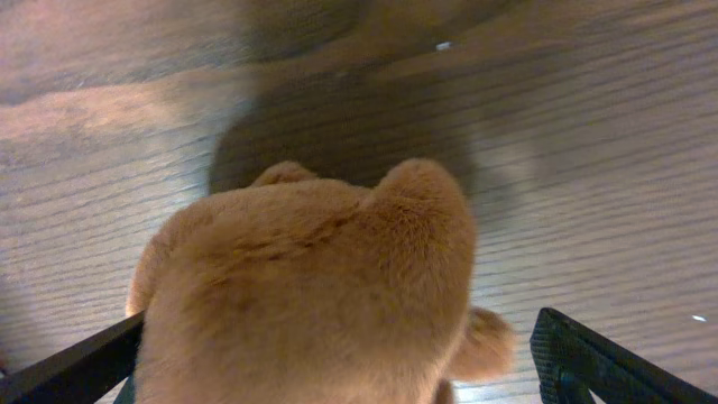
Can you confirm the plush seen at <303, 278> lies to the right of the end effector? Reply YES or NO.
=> NO
